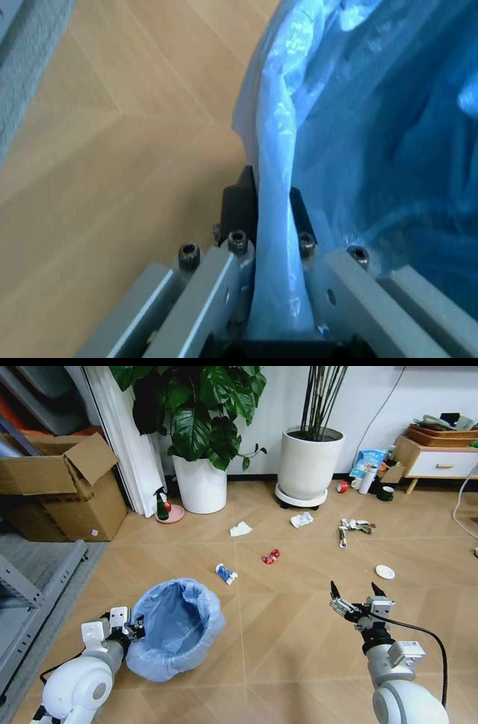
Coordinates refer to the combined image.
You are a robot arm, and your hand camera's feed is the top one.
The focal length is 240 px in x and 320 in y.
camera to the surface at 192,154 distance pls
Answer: approximately 19.7 inches
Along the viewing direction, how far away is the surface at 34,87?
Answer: approximately 21.1 inches
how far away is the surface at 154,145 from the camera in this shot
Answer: approximately 19.8 inches
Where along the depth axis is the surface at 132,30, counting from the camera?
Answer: approximately 24.5 inches
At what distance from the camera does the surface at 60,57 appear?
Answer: approximately 22.6 inches
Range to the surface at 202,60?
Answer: approximately 23.5 inches
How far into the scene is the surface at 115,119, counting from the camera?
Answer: approximately 20.5 inches
